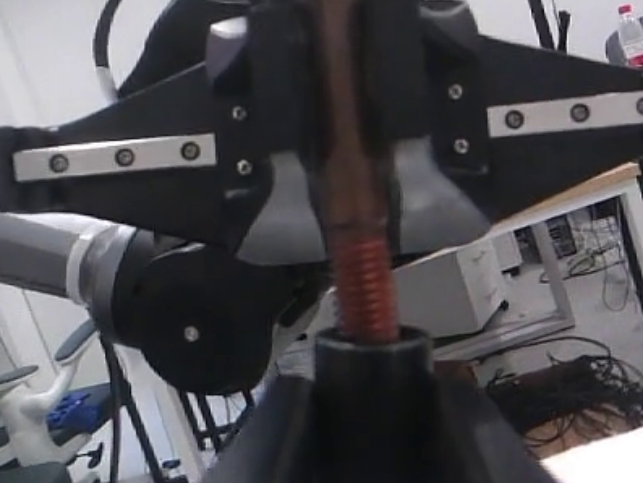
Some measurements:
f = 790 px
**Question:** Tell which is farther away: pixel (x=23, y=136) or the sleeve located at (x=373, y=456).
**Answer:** pixel (x=23, y=136)

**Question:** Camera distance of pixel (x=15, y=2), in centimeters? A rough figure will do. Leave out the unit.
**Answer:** 395

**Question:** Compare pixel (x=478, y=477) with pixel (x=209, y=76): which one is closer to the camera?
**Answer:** pixel (x=478, y=477)

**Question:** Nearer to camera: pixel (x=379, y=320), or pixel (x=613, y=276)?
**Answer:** pixel (x=379, y=320)

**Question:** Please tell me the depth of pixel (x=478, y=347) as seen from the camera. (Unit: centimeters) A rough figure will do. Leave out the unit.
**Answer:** 287

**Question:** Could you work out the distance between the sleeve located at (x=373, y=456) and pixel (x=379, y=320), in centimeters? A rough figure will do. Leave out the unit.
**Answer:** 2

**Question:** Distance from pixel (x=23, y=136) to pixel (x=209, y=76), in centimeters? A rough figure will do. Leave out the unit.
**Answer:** 5

